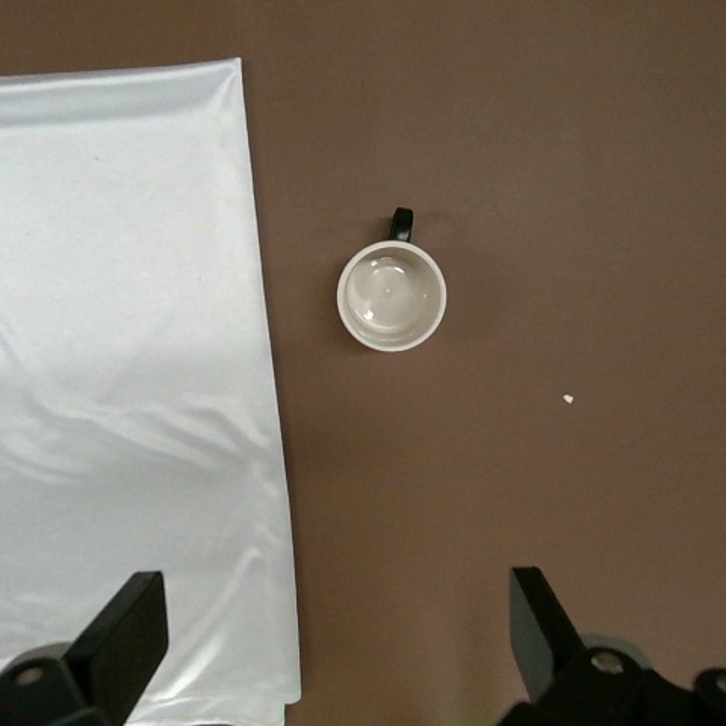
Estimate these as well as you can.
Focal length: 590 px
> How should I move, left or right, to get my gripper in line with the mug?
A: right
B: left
A
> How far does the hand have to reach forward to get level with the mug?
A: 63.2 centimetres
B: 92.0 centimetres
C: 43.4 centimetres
C
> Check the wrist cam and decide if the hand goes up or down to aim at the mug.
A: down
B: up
B
